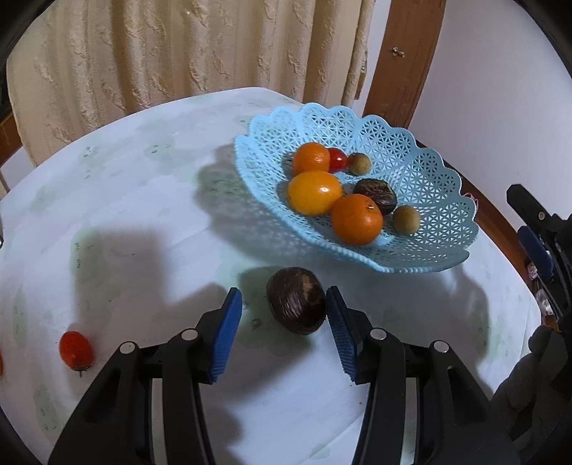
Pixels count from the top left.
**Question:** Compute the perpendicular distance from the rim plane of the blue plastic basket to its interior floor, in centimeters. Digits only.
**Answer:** 5

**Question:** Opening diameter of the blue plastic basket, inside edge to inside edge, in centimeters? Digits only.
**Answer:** 20

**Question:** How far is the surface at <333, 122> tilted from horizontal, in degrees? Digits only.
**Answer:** 56

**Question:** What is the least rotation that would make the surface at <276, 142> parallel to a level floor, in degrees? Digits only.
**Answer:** 49

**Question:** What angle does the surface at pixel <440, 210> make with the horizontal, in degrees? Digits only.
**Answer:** 49

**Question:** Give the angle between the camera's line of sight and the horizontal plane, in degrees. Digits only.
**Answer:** 52

